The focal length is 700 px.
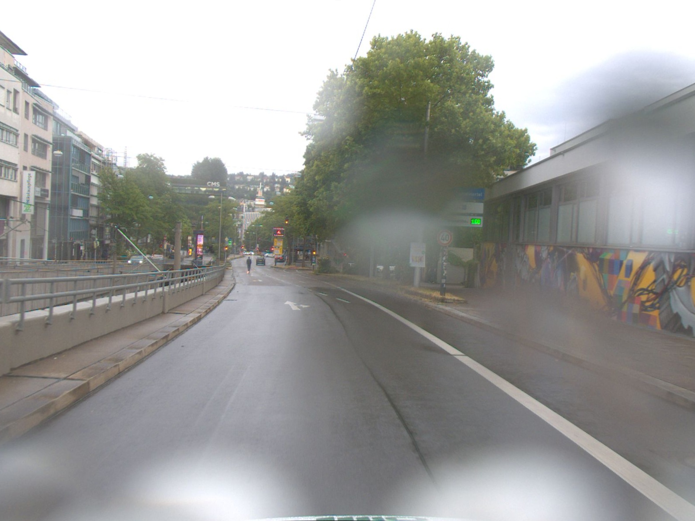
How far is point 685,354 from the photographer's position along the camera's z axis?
11828 millimetres

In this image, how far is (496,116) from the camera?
3961 centimetres

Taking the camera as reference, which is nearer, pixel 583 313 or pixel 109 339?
pixel 109 339

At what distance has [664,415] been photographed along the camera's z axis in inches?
295

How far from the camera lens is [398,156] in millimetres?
33278

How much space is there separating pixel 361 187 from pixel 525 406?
100.0ft

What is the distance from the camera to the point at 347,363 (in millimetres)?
10663

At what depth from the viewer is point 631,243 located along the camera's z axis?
2096cm

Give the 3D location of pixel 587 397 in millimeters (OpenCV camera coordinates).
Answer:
(2831, 1536, 8320)

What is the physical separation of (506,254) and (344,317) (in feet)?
72.6

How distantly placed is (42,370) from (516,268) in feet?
101

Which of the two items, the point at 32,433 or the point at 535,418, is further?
the point at 535,418

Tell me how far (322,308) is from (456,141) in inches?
611

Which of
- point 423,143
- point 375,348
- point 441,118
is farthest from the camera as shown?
point 423,143

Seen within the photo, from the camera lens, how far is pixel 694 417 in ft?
24.4

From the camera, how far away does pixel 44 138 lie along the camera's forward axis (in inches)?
2980

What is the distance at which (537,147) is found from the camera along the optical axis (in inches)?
1383

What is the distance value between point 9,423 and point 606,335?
12220mm

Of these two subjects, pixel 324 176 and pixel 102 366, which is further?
pixel 324 176

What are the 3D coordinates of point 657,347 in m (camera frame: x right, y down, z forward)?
(5.61, 1.50, 12.78)

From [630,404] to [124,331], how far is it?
871cm

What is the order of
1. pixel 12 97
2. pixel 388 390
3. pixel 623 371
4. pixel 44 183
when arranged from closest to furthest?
pixel 388 390 < pixel 623 371 < pixel 12 97 < pixel 44 183

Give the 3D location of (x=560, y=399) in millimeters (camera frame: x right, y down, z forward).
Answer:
(2422, 1508, 8028)
